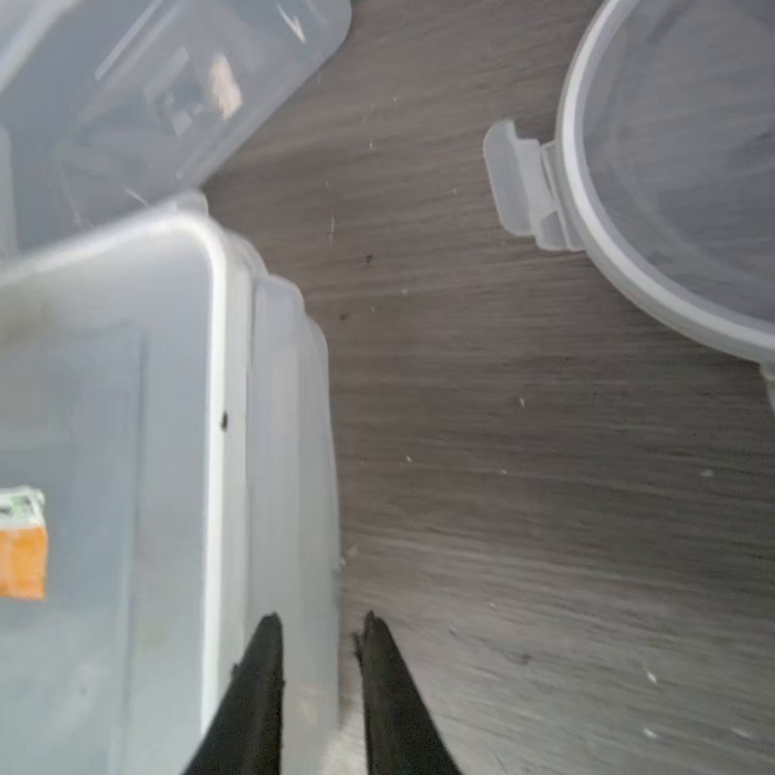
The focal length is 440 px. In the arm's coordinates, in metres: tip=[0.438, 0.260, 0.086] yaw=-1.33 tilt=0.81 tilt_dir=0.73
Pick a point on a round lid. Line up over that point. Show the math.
Round lid: pixel (772, 168)
Going straight down, the gripper lands at: (430, 585)
Gap right in the picture ≈ 0.112 m
Gap up in the picture ≈ 0.121 m
Picture right, in the arm's axes = (cos(yaw), sin(yaw)) = (cos(-1.33), sin(-1.33)) = (0.238, -0.971)
Picture up, in the arm's axes = (-sin(yaw), cos(yaw)) = (0.971, 0.238)
Move = gap right · picture right + gap up · picture up = 0.112 · (0.238, -0.971) + 0.121 · (0.971, 0.238) = (0.144, -0.080) m
New position = tip + move = (0.438, 0.260) + (0.144, -0.080) = (0.582, 0.180) m
Length of the move = √(0.144² + (-0.080)²) = 0.165 m
Lined up to begin with (within 0.02 m)? 0.165 ≥ 0.02, so no
